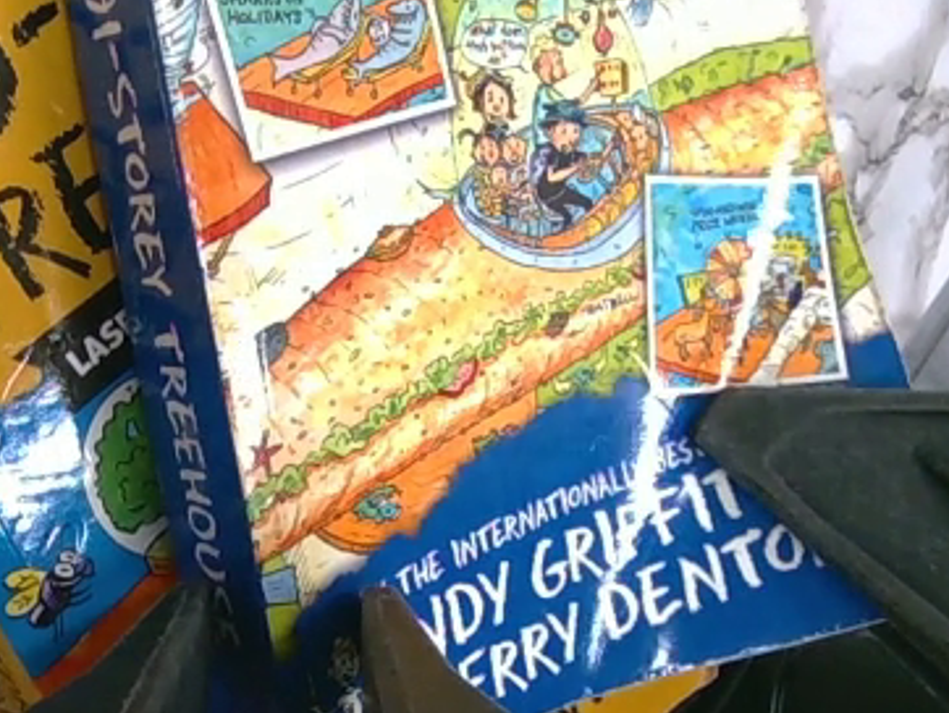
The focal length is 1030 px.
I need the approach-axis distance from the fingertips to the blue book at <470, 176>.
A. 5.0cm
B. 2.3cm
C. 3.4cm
A
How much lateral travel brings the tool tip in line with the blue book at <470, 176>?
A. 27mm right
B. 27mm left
A
